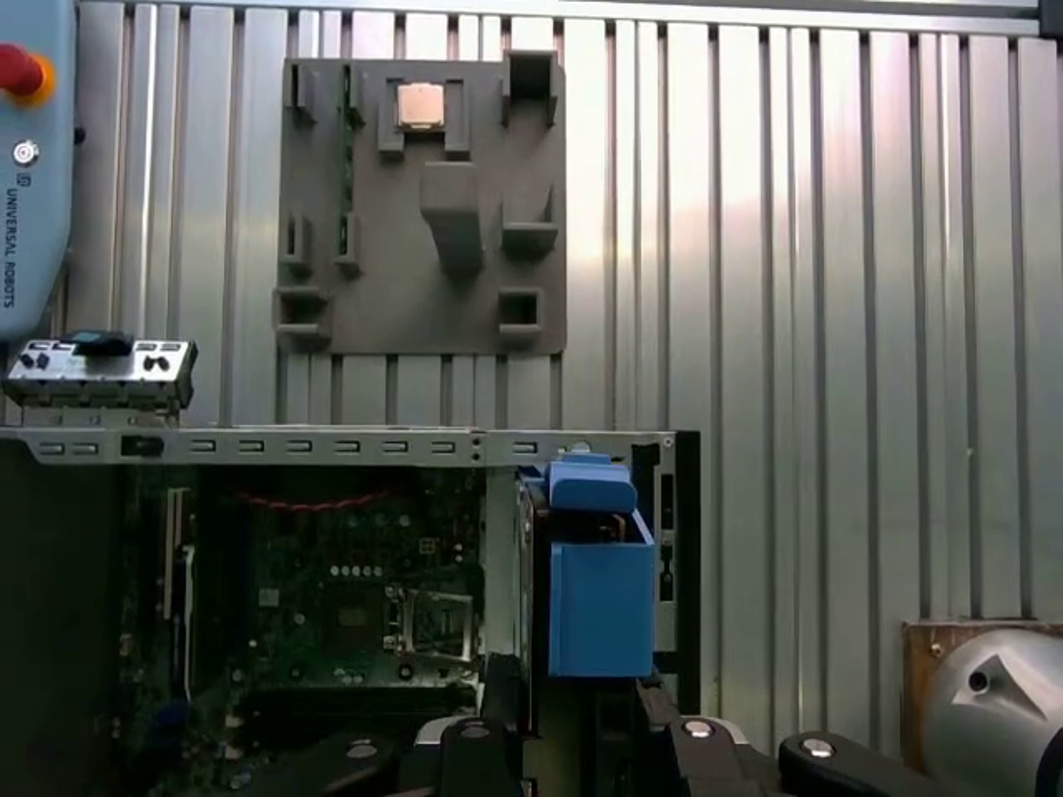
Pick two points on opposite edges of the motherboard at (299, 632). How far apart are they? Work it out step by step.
Real size ≈ 24.2 cm
Endpoints: (122, 632), (479, 632)
Size in pixels = 479 − 122 = 357 px
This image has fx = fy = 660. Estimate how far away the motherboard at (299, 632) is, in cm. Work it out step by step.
Depth = focal length × real size / size in pixels = 660 × 24.2 / 357 = 44.7 cm
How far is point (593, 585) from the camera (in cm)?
12.7
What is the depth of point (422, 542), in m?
0.44
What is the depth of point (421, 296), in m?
0.47
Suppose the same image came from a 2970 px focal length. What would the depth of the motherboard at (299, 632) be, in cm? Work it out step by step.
Depth = focal length × real size / size in pixels = 2970 × 24.2 / 357 = 201.3 cm
